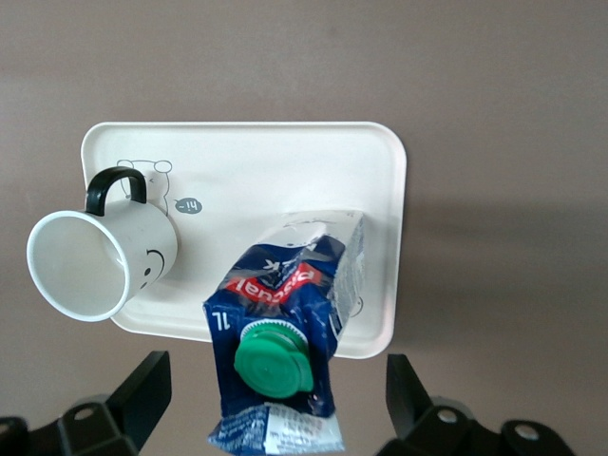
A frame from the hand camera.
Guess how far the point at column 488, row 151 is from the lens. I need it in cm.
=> Measured from the camera, the point at column 488, row 151 is 29.6 cm away.
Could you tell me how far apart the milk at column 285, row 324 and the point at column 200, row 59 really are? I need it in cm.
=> As the crow flies, the milk at column 285, row 324 to the point at column 200, row 59 is 26.9 cm.
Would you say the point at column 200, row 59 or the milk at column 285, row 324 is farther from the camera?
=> For the point at column 200, row 59 versus the milk at column 285, row 324, the deeper object is the point at column 200, row 59.
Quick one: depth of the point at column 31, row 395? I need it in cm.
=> In this image, the depth of the point at column 31, row 395 is roughly 46.5 cm.
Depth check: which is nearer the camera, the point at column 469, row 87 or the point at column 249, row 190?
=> In the depth comparison of the point at column 469, row 87 and the point at column 249, row 190, the closer one is the point at column 469, row 87.
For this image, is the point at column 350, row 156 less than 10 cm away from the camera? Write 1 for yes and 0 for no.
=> 0
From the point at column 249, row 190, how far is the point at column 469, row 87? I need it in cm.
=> The vector from the point at column 249, row 190 to the point at column 469, row 87 has a length of 20.4 cm.
